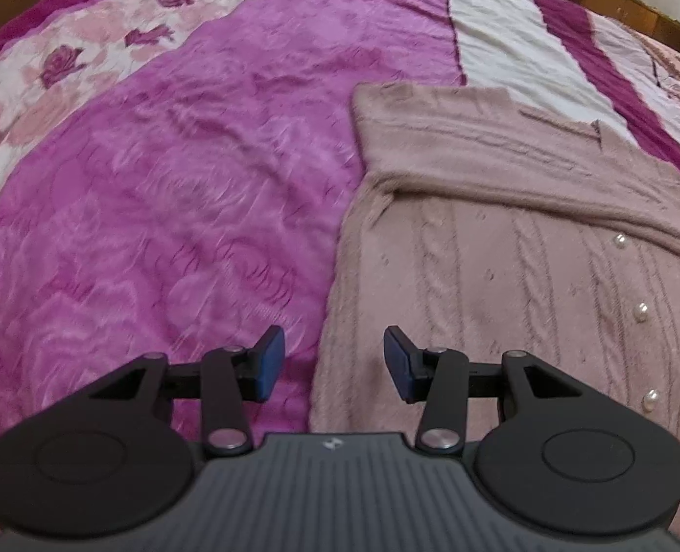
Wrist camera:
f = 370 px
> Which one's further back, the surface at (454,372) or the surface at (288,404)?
surface at (288,404)
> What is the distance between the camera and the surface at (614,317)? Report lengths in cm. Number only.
20.6
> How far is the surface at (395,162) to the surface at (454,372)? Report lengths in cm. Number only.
20.1
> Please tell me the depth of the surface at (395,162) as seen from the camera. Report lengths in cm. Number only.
25.8
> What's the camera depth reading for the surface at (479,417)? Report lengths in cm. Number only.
16.9
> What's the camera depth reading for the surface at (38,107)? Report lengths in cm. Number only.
29.0
